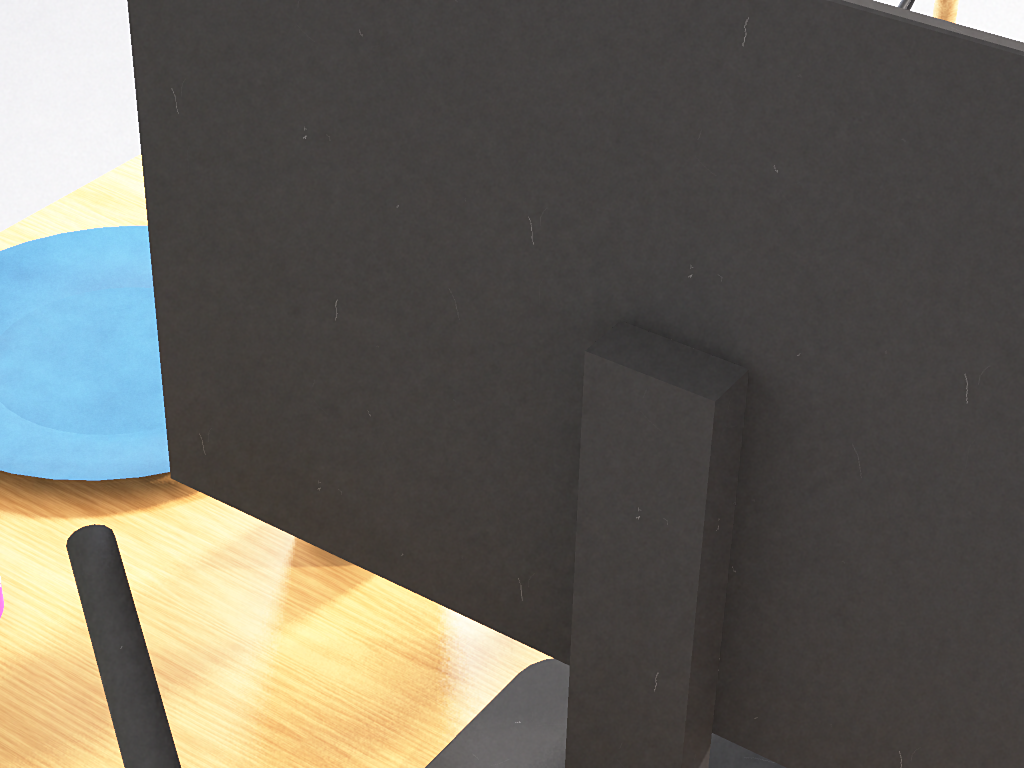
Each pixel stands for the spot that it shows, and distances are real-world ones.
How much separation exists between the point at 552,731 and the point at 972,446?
0.33 m

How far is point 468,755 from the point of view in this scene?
3.227ft

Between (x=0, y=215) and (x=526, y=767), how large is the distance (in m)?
1.99

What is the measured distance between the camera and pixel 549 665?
3.395ft

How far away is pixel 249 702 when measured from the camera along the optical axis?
1.02 metres

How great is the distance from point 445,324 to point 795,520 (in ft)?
0.54

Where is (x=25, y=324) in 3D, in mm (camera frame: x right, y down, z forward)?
(-295, -36, 1282)

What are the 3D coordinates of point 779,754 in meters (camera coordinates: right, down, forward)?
(0.109, 0.151, 0.861)

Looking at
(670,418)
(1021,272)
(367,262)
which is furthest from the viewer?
(367,262)

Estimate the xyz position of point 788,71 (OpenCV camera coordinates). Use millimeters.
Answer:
(92, -104, 702)

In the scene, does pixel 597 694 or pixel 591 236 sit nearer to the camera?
pixel 591 236

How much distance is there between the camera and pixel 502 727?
999 millimetres

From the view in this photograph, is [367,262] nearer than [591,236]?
No

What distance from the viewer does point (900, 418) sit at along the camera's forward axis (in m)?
0.74

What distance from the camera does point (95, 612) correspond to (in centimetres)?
90.3

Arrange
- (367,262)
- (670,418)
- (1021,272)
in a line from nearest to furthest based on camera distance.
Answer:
(1021,272) → (670,418) → (367,262)

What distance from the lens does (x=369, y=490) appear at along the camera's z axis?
0.93m

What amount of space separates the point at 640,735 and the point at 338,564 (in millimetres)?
289

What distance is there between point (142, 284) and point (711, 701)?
586 mm

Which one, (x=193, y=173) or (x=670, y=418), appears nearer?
(x=670, y=418)

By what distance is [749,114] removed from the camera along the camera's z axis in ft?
2.36

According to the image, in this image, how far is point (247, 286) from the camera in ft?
2.99

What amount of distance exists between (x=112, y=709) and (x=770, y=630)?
27.2cm
